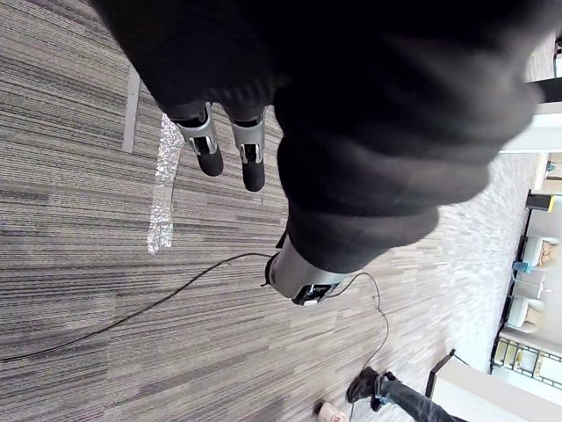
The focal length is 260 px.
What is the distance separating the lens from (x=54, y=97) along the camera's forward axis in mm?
476

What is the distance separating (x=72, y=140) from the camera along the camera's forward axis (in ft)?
1.66

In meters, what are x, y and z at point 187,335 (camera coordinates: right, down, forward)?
(-0.284, 0.316, 0.741)

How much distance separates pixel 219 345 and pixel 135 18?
88.7 cm

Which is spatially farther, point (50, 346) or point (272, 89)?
point (50, 346)

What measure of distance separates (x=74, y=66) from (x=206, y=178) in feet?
1.07

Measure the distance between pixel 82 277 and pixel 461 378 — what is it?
320.5 centimetres

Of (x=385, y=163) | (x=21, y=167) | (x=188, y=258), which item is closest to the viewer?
(x=385, y=163)

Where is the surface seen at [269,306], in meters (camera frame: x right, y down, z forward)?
(-0.071, 0.298, 0.933)

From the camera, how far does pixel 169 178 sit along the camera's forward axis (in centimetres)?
63.2

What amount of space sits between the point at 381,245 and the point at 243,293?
0.81 metres

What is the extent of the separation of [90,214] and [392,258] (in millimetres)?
1427

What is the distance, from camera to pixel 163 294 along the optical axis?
2.216 feet

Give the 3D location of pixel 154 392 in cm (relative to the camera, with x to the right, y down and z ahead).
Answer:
(-35.8, 45.0, 70.5)

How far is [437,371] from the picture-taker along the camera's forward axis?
2.63 meters

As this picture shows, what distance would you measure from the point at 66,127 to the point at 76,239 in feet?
0.71

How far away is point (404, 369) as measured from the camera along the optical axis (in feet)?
6.67

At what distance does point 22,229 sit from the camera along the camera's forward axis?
0.48 metres

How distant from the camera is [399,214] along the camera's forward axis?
2.97 inches

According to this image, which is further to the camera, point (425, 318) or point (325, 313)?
point (425, 318)

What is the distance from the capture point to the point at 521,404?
2.27 m

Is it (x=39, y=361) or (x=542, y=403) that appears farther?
(x=542, y=403)

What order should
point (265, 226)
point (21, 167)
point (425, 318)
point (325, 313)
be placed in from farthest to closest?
point (425, 318) → point (325, 313) → point (265, 226) → point (21, 167)
